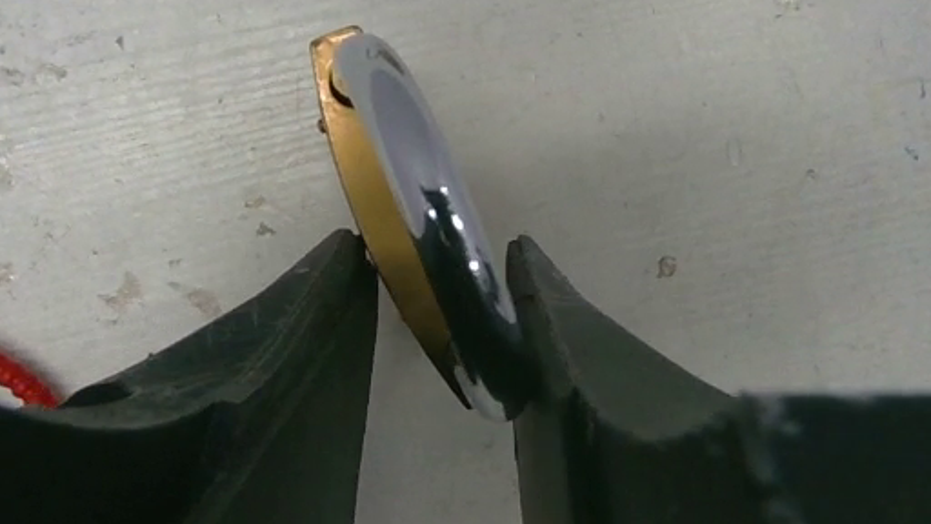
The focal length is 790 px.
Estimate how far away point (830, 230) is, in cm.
19.5
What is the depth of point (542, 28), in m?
0.186
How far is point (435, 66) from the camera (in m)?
0.182
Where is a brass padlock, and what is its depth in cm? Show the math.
Position in the image: (410, 193)
Opposite edges: (334, 33), (502, 420)
Span in pixels = √((502 - 334)² + (420 - 33)²) = 422 px
True span ≈ 6.8 cm
Depth = focal length · true span / span in pixels = 790 · 6.8 / 422 = 12.7 cm
